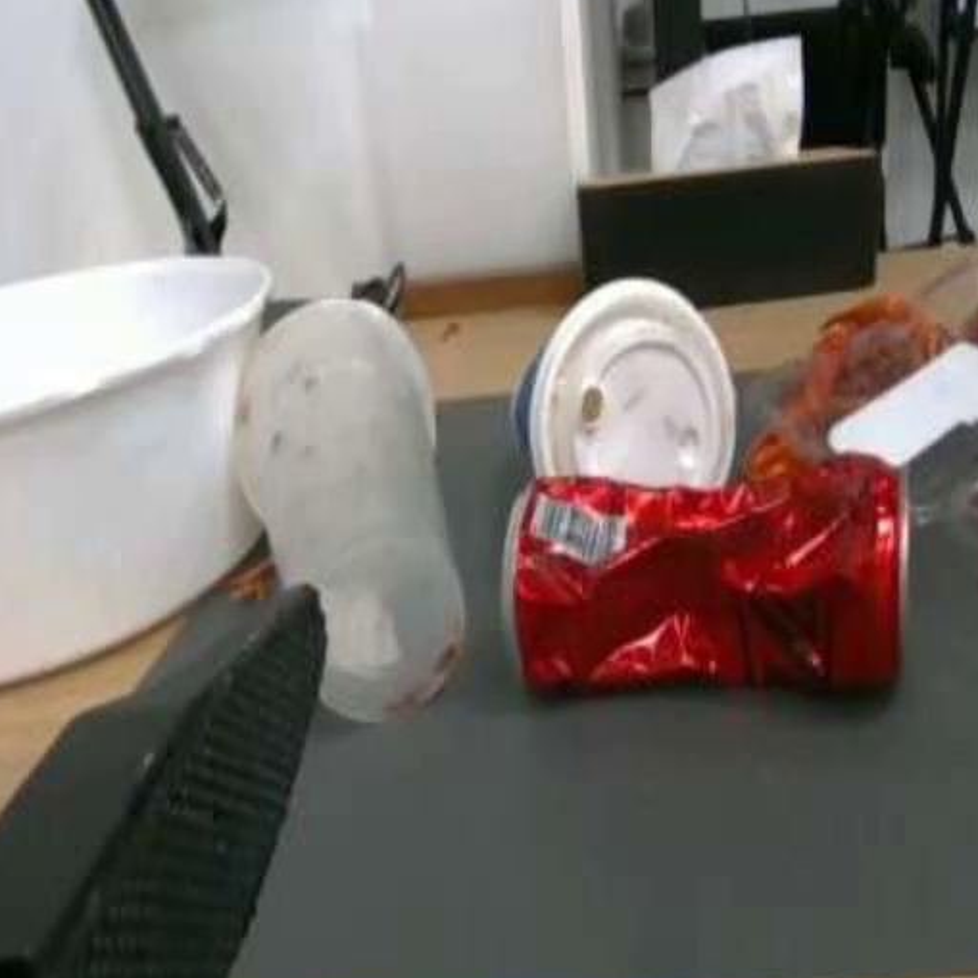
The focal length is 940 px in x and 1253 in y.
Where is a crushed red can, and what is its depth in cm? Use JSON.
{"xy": [759, 585], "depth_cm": 30.9}
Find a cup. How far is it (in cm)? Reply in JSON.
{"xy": [337, 408], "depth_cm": 36.6}
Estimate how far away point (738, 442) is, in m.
0.49
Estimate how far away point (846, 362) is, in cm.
47.3
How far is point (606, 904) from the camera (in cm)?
25.8
